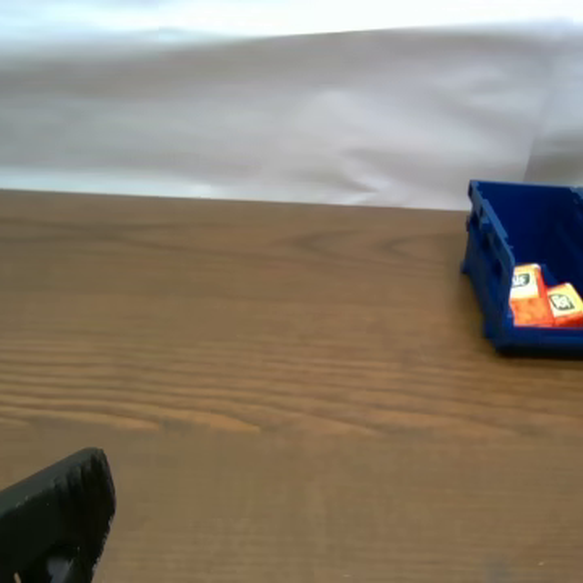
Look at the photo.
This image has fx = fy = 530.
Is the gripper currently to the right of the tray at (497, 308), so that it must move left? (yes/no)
no

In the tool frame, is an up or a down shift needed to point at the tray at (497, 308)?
It's down.

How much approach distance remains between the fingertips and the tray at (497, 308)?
It's 0.276 m.

